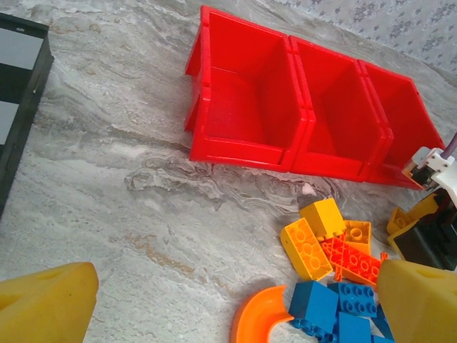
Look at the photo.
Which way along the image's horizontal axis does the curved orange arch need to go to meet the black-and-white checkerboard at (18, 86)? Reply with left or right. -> left
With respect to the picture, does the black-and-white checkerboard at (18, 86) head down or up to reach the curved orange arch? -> down
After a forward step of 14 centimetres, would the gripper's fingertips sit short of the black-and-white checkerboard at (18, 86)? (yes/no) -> yes
